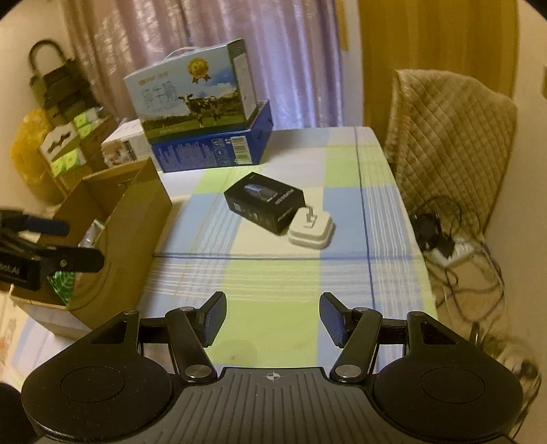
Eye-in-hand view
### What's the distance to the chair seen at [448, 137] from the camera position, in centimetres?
53.7

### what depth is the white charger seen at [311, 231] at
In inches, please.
15.2

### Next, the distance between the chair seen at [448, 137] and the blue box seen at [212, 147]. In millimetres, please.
622

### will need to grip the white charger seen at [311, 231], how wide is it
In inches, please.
2.7

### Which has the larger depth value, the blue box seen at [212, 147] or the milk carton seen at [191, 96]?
blue box

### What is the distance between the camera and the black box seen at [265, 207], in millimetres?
414

